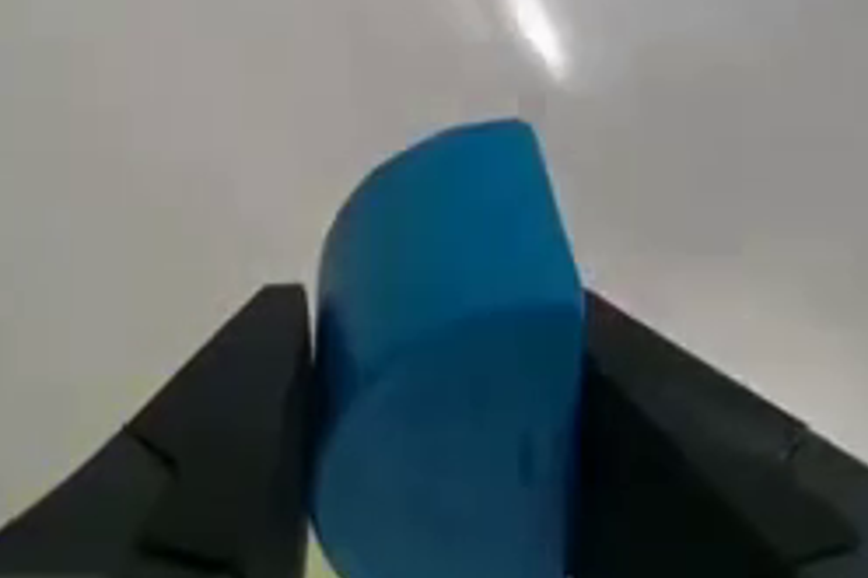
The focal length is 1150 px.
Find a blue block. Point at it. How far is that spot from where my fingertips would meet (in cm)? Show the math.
Where the fingertips would meet: pixel (453, 351), depth ~ 10.9 cm
Blue block: pixel (446, 387), depth ~ 9.0 cm
Ahead = object depth - fingertip depth = 9.0 - 10.9 = -1.9 cm
Right of the fingertips ~ -0.2 cm
Down from the fingertips ~ 0.0 cm
Distance = sqrt(ahead**2 + right**2 + down**2) = sqrt((-1.9)**2 + (-0.2)**2 + 0.0**2) = 1.9 cm
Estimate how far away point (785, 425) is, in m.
0.077
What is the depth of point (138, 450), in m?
0.073
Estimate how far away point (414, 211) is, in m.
0.101
